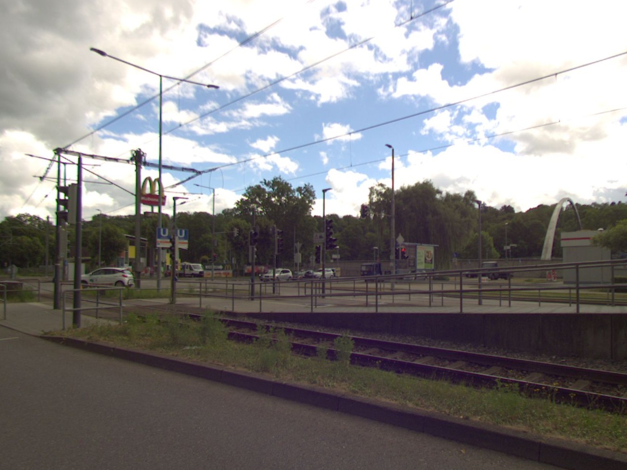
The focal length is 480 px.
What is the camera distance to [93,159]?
27.0m

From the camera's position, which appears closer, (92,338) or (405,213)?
(92,338)

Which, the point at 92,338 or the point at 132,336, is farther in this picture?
the point at 92,338

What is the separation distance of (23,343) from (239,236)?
6150 centimetres

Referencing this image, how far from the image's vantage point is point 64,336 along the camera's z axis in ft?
33.8

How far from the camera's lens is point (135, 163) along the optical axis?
28344 mm

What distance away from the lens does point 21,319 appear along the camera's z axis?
14947mm

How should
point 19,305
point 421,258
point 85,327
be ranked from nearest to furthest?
point 85,327, point 19,305, point 421,258

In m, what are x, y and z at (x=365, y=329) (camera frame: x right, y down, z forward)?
(1.31, 2.27, 11.79)

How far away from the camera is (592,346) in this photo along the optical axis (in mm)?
7938

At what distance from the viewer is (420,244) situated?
2549 inches

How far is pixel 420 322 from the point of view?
10.6 metres

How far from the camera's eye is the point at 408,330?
1090 cm

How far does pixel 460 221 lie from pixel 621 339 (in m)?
61.1

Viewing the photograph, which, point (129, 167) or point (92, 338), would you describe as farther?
point (129, 167)

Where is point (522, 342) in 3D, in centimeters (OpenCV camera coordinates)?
(400, 200, 886)

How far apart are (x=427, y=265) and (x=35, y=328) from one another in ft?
151

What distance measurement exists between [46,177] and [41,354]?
967 inches

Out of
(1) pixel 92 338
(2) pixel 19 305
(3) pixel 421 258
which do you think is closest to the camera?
(1) pixel 92 338

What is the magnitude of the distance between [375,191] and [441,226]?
37.4ft

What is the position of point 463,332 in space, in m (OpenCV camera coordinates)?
(3.15, 1.98, 9.84)

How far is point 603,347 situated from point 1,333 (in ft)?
43.3

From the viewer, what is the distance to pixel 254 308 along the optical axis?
1847cm
